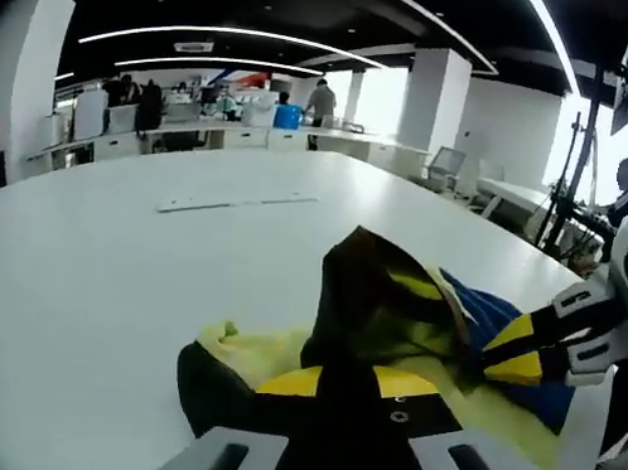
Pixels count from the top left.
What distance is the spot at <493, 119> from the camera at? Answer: approx. 374 cm
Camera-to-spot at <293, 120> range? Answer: approx. 247 cm
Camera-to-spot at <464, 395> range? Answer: approx. 15 cm
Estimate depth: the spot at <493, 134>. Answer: approx. 379 cm
